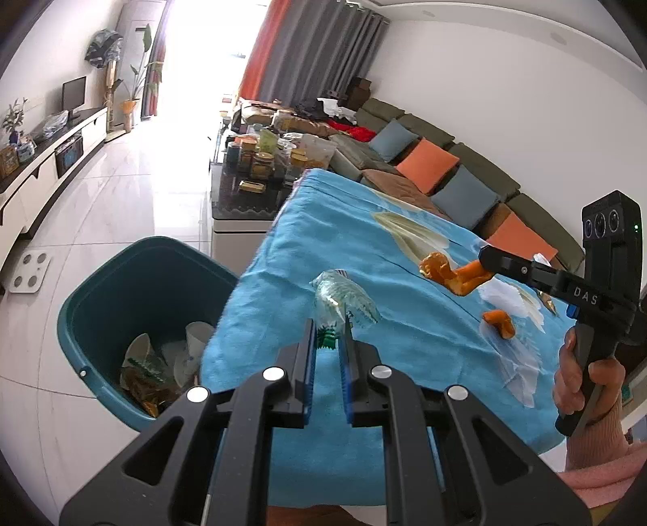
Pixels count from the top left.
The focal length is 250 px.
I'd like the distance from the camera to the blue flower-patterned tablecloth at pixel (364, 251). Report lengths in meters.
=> 0.288 m.
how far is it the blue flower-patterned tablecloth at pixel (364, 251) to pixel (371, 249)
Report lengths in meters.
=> 0.014 m.
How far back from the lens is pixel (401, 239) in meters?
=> 0.332 m.
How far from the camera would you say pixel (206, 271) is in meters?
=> 0.269 m.
